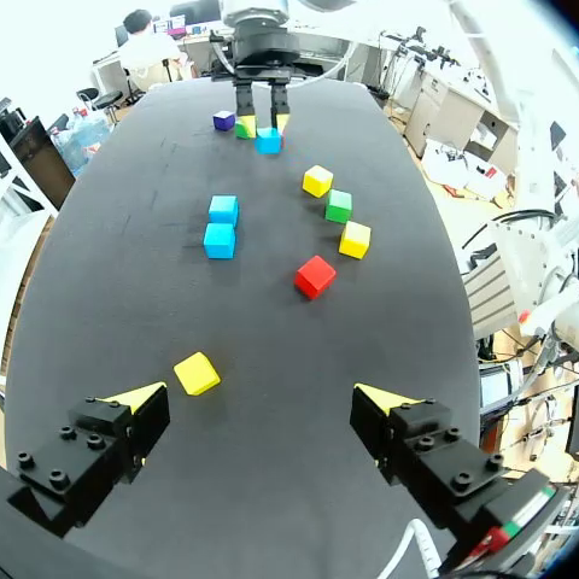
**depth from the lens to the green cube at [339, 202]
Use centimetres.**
29.8cm

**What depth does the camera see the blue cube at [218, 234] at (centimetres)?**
28.1cm

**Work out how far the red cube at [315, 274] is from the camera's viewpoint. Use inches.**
10.2in

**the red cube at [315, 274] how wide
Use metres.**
0.040m

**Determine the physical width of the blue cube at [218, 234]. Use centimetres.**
3.4cm

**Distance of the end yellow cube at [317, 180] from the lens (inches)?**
12.4in

